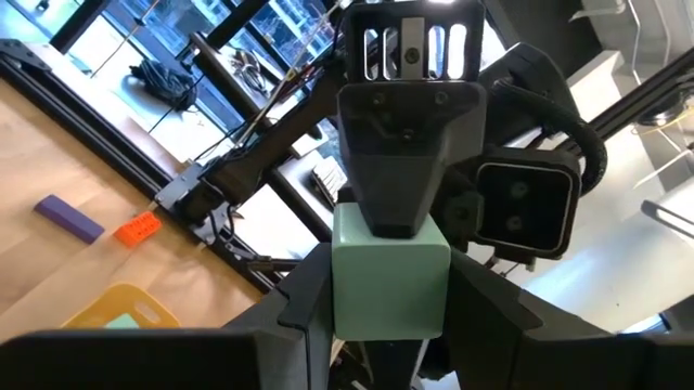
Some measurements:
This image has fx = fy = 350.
depth at the spot at (177, 233):
615 millimetres
distance from the spot at (442, 248) to the spot at (499, 238):
143 millimetres
the spot at (672, 269) camera range:
2975 millimetres
lens-to-spot at (655, 163) distance:
3076 millimetres
